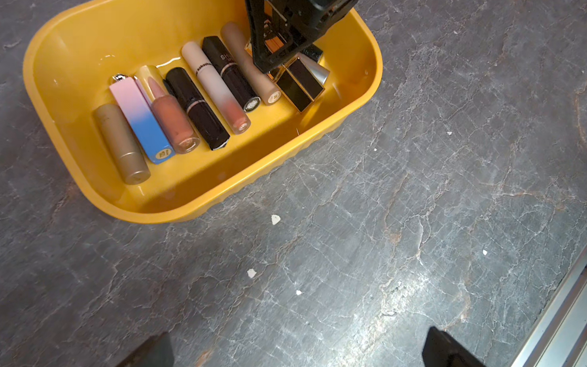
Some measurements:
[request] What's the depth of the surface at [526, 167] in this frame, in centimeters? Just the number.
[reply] 30.9
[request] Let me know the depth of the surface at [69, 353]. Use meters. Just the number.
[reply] 0.193
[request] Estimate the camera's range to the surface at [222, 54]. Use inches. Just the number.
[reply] 10.2
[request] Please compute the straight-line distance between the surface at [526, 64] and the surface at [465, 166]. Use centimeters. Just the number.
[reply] 18.7
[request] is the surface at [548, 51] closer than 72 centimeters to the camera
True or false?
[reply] true
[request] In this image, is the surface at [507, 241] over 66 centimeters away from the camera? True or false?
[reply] false
